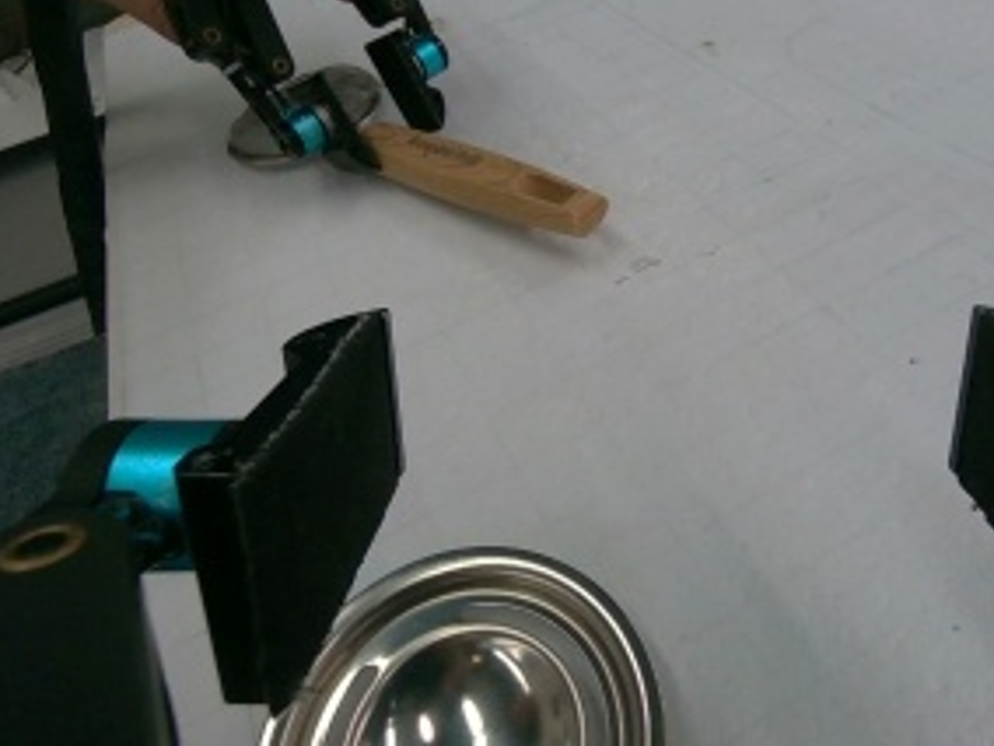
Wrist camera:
[INFO] camera depth of the bowl seen at x=470, y=656: 147 millimeters
[INFO] gripper opening for the strainer handle seen at x=484, y=176: 22 millimeters
[INFO] lens-to-strainer handle seen at x=484, y=176 distance: 255 millimeters
